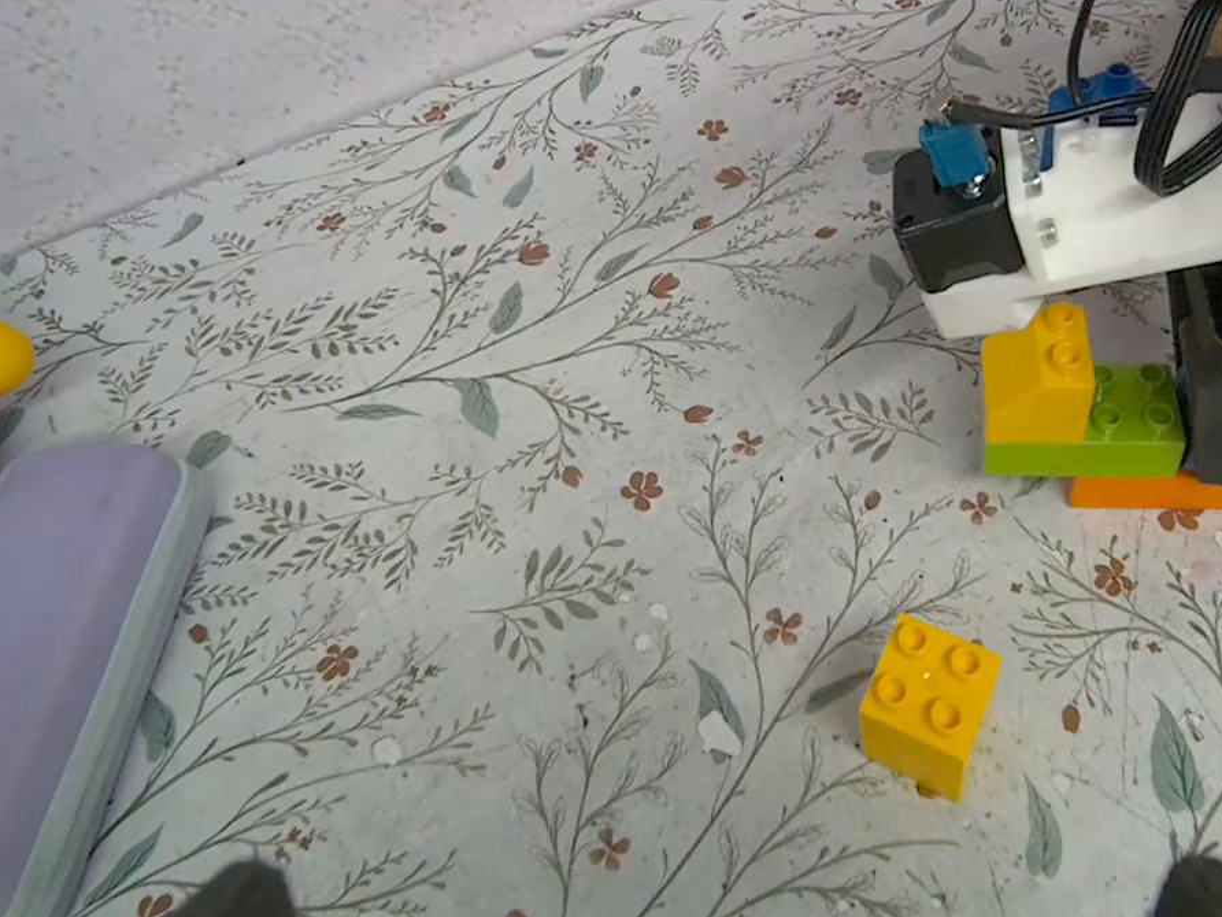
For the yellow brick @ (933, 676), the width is 0.032m.
